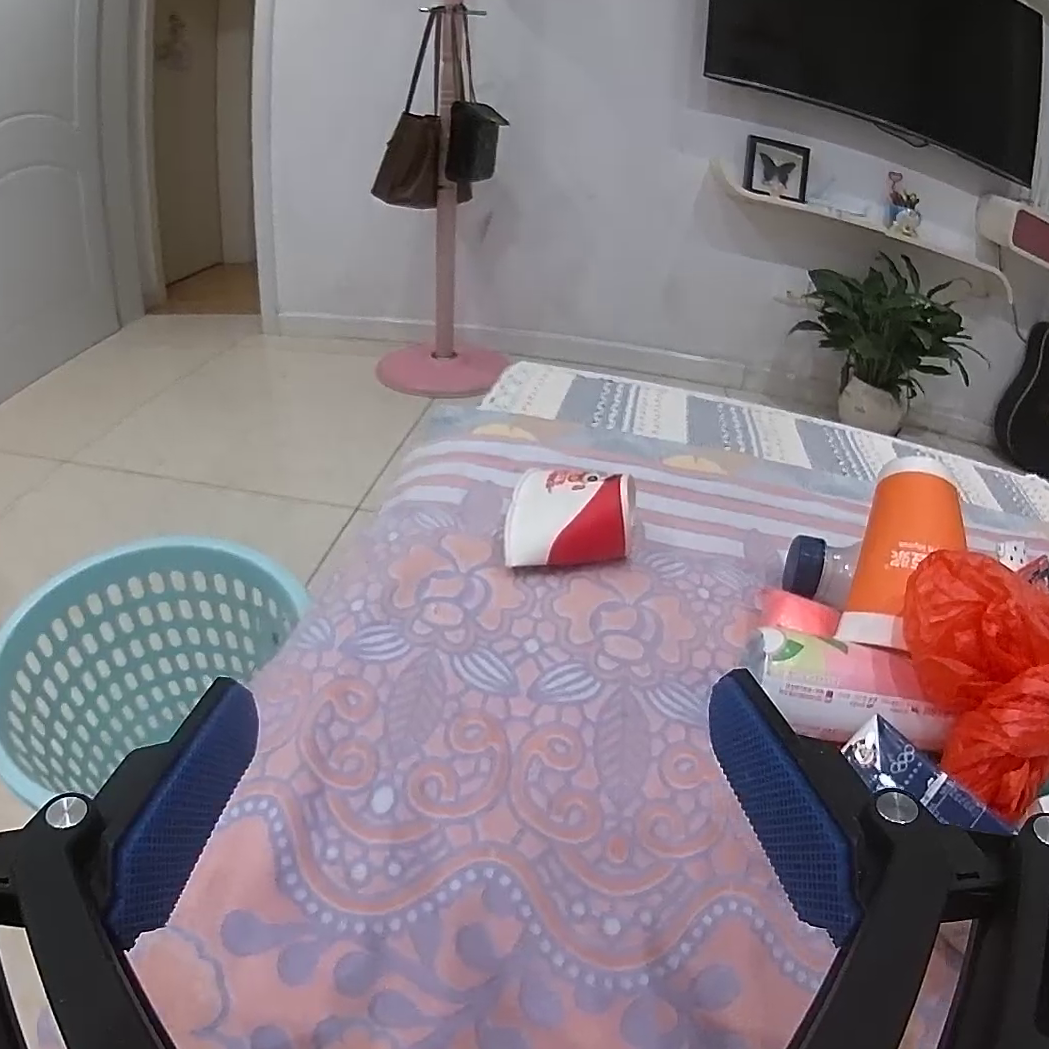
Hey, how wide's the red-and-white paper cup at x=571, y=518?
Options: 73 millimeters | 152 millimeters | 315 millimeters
73 millimeters
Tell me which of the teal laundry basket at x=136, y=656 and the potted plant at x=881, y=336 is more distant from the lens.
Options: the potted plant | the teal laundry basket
the potted plant
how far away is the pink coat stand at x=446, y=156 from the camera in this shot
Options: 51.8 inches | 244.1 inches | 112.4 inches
51.8 inches
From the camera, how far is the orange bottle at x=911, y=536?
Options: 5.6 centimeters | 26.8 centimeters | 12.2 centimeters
26.8 centimeters
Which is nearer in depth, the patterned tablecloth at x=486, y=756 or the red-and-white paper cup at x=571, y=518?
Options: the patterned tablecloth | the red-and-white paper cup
the patterned tablecloth
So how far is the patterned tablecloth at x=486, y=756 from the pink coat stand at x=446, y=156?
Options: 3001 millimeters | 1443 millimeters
1443 millimeters
